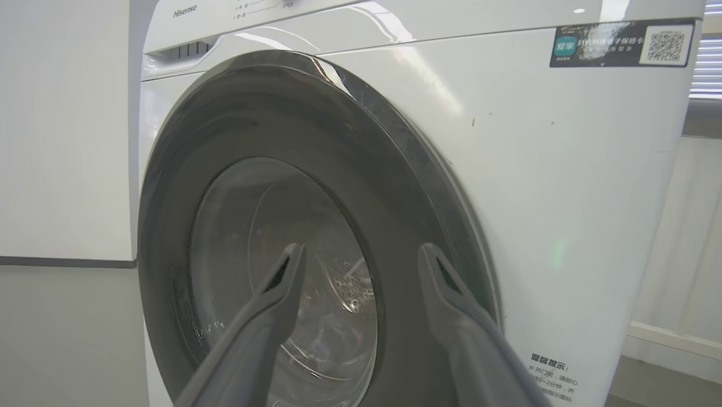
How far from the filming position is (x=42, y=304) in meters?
0.998

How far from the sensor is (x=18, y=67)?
1.188 metres

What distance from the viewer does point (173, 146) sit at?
337 mm

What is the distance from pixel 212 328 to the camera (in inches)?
15.21

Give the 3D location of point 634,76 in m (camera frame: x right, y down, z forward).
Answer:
(0.150, -0.070, 0.164)

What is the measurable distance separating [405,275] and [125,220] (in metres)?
1.643

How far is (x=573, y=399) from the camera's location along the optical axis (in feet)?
0.596

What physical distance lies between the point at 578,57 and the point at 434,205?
121mm

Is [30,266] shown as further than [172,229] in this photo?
Yes

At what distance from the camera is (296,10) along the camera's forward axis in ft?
0.932

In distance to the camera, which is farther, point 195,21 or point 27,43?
point 27,43

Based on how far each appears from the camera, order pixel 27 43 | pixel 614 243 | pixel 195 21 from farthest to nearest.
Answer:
pixel 27 43 → pixel 195 21 → pixel 614 243

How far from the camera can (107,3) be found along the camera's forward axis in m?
1.261

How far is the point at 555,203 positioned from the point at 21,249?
6.558 feet

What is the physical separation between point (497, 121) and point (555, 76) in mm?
40

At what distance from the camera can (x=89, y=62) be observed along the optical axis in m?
1.266

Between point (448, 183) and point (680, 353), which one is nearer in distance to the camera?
point (448, 183)

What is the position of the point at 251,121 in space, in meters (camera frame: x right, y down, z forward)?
(-0.100, -0.074, 0.271)

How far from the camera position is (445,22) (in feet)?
0.703

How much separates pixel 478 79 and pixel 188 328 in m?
0.427

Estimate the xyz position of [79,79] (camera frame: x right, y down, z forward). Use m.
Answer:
(-1.263, -0.557, 1.262)

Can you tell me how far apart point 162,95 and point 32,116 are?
4.794 feet

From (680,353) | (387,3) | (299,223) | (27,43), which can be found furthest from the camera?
(27,43)
